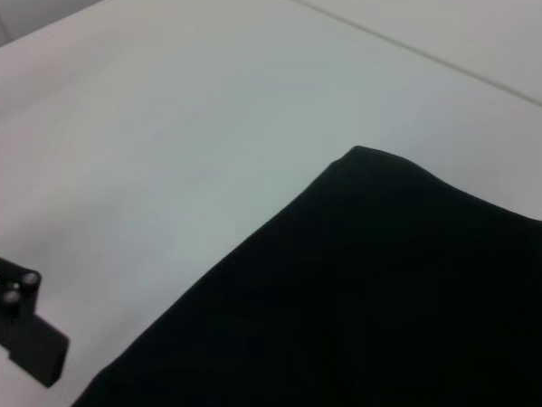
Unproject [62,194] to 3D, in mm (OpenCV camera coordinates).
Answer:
(-142, -6, 376)

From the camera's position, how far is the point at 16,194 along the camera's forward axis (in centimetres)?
38.4

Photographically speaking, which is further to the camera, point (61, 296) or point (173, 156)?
point (173, 156)

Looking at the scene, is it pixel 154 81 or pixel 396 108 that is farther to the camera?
pixel 154 81

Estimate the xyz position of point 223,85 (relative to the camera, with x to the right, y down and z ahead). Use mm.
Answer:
(-38, -95, 440)

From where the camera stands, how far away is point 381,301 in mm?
268

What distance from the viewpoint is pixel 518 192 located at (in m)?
0.313

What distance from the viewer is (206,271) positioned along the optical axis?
0.307 metres

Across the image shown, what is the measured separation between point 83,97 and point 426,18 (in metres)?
0.292

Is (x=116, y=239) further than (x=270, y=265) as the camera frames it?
Yes

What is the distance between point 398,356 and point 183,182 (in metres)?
0.184

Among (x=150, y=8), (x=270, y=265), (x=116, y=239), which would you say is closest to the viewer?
(x=270, y=265)

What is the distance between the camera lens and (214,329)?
253mm

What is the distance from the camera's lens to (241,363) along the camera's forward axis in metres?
0.243

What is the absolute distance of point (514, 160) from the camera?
0.330 m

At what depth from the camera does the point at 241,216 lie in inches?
13.13

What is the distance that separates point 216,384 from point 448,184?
17.1cm

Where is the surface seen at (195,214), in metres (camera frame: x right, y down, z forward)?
(-0.047, 0.007, 0.341)

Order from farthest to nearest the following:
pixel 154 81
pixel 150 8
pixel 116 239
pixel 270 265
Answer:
pixel 150 8 → pixel 154 81 → pixel 116 239 → pixel 270 265

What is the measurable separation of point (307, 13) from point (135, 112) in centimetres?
18.3

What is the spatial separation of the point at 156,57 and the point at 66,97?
0.278 ft

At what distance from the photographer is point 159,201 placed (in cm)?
35.5

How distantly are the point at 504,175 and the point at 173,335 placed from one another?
209mm
